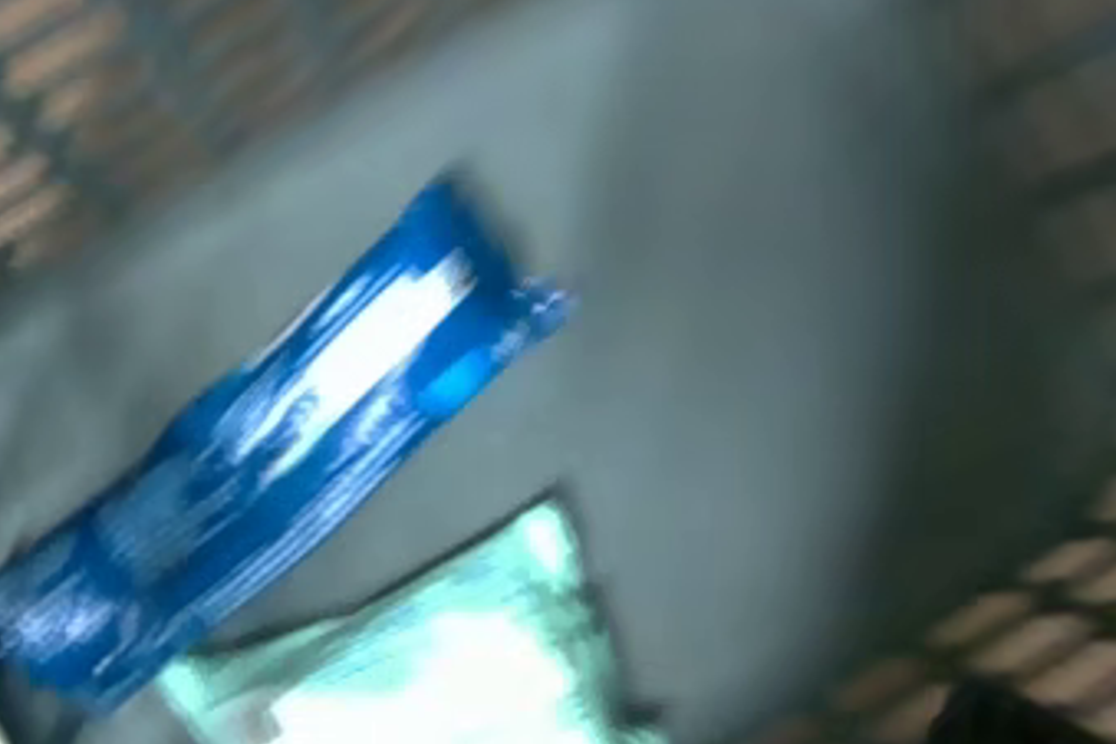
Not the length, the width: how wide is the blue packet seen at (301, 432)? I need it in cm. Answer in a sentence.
Width-wise, the blue packet seen at (301, 432) comes in at 5.5 cm.

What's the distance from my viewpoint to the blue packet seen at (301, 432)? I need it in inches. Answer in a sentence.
Relative to the camera, the blue packet seen at (301, 432) sits at a depth of 12.4 in.

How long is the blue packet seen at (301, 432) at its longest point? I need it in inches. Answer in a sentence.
The object referred to as the blue packet seen at (301, 432) is roughly 7.3 in long.

